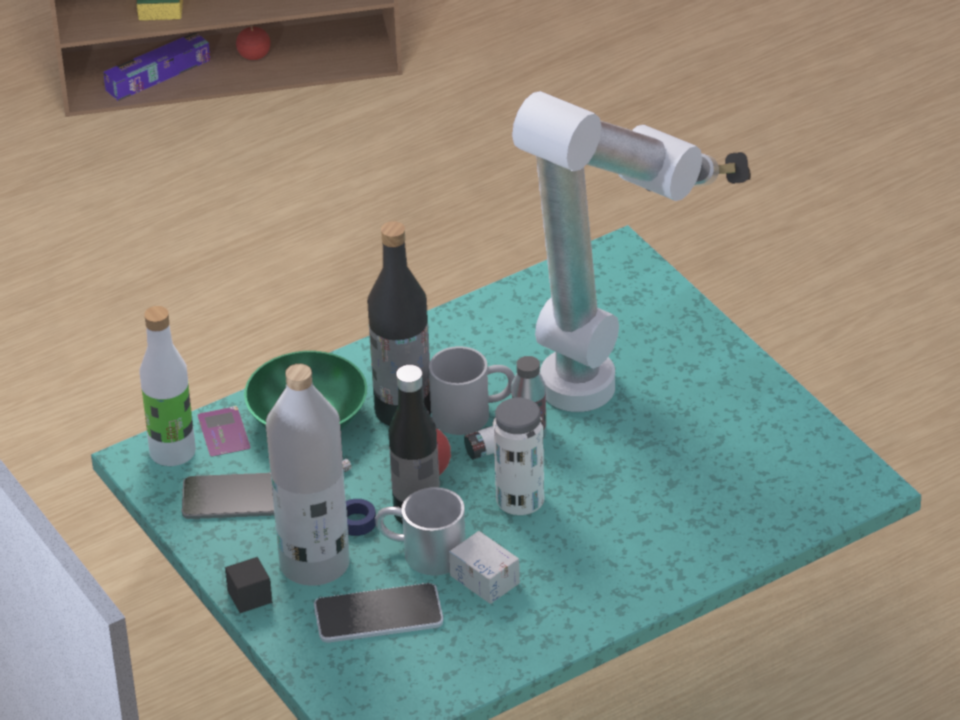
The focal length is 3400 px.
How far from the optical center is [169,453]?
4.36 m

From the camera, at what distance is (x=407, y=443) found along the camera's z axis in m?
4.18

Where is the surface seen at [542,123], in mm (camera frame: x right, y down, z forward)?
(76, -286, 4116)

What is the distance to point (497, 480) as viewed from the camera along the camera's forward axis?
13.985 ft

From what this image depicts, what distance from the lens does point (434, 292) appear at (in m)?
5.57

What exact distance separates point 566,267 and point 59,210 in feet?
5.60

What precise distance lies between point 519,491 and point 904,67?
200.7 cm

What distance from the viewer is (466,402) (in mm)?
4367

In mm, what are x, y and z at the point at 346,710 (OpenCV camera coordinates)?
(-158, 416, 4041)

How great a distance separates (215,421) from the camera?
14.547 ft

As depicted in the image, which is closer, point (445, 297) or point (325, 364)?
point (325, 364)

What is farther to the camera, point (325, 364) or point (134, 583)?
point (134, 583)

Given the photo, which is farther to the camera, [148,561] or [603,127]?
[148,561]

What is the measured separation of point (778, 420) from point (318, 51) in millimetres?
1909

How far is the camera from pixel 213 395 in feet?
17.71

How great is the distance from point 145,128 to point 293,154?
0.902ft

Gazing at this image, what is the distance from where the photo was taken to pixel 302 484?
13.416 ft

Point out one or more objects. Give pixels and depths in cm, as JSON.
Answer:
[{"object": "box", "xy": [484, 567], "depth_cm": 415.5}]
